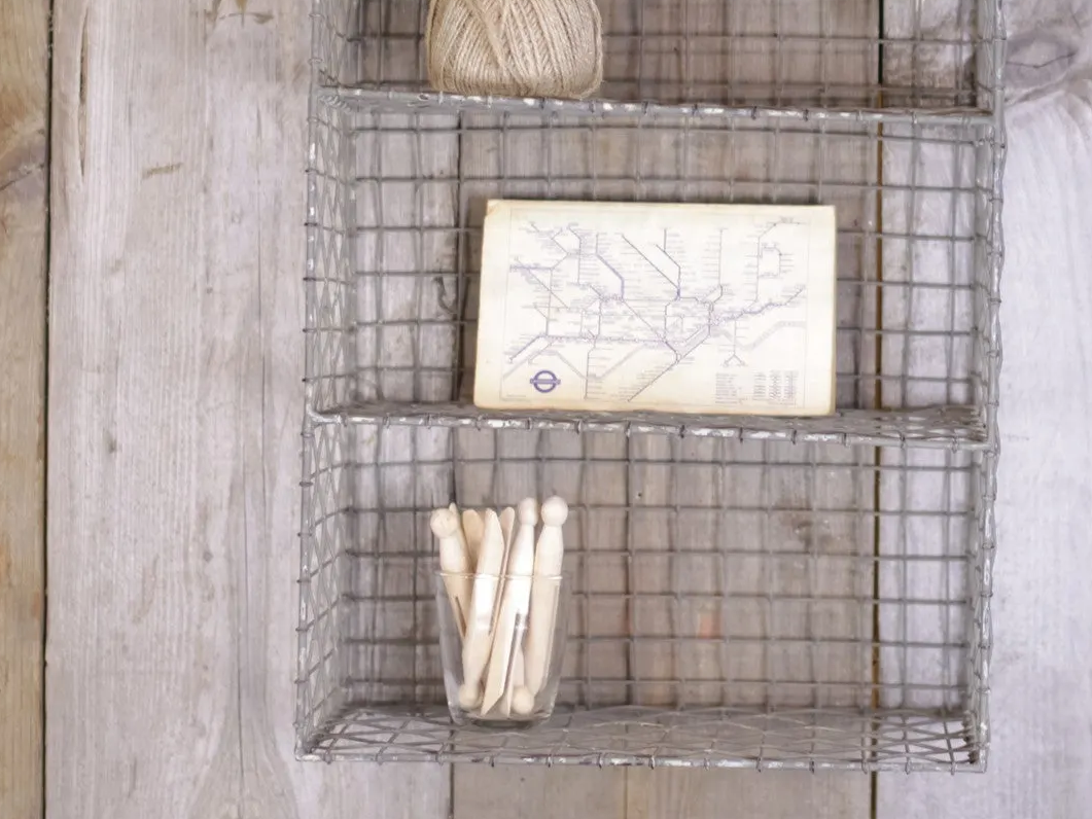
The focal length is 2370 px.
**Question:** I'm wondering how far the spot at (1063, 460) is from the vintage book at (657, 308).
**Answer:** Roughly 24 centimetres.

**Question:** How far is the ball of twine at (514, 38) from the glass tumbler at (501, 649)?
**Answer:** It's about 31 centimetres.

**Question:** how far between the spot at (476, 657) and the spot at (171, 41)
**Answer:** The distance is about 37 centimetres.

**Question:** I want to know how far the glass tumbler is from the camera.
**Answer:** Close to 121 centimetres.

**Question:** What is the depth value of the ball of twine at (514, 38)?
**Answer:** The camera is 117 centimetres from the ball of twine at (514, 38).

